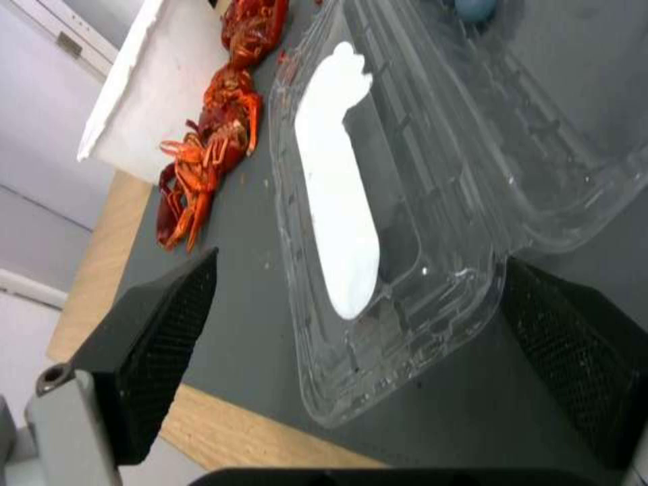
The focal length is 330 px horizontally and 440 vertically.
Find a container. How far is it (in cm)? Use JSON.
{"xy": [498, 132], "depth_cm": 13.4}
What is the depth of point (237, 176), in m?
0.292
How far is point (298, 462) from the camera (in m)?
0.155
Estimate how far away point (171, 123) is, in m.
0.365
